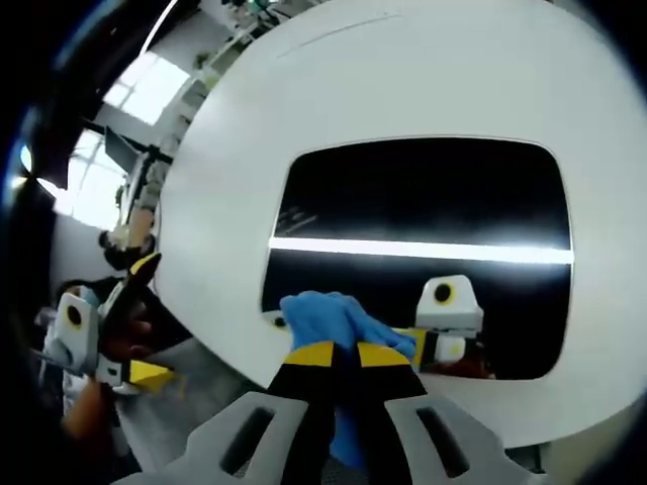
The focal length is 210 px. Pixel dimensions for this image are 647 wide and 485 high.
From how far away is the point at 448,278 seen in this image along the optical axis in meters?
0.113

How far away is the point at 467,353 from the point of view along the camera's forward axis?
0.316ft

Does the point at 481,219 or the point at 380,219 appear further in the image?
the point at 380,219

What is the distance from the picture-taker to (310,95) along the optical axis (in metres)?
0.224

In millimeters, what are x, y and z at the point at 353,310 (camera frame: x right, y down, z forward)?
(10, 36, 116)

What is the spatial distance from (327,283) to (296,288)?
0.028 metres

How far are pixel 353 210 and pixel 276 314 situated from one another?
0.105 meters

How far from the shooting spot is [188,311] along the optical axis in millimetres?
256

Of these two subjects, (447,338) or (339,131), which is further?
(339,131)

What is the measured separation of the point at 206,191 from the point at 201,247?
0.098 metres

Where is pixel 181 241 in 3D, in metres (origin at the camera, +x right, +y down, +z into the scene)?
(-0.277, -0.008, 0.312)

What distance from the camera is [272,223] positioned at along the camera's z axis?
0.198 meters

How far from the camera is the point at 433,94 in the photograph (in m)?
0.145

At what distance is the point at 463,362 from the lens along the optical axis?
0.096 metres

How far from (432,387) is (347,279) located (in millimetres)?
96

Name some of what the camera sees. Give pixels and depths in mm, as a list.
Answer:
- blue cleaning cloth (329,318): 114 mm
- white round table (233,172): 264 mm

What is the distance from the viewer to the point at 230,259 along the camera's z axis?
219 millimetres

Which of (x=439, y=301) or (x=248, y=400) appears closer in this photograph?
(x=248, y=400)
